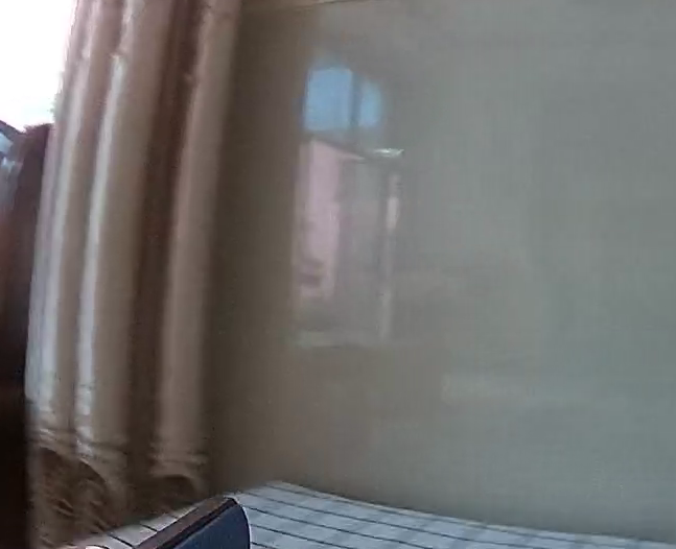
Q1. How far away does the spot at pixel (359, 48) sit from the point where this was shot? Roughly is fine. Reply in plain English.
A1. About 86 centimetres.

Q2. Work out how far the spot at pixel (381, 256) is from the camera's viewpoint. Roughly is fine. Reply in plain English.
A2. 83 centimetres.

Q3. I'd like to know which is nearer the camera: the spot at pixel (592, 100) or the spot at pixel (262, 360). Reply in plain English.
A3. The spot at pixel (592, 100) is nearer the lens.

Q4. For the log: distance between the spot at pixel (381, 256) and the spot at pixel (187, 210)? Roughly is fine. Reply in plain English.
A4. 22 centimetres or so.

Q5. Say how far the spot at pixel (262, 360) is from the spot at pixel (93, 433). Roughly is fine. Reply in plain English.
A5. Approximately 21 centimetres.

Q6. Calculate the distance from the spot at pixel (513, 473) to the spot at pixel (359, 48). Roughly is fine. Reply in plain English.
A6. They're about 49 centimetres apart.

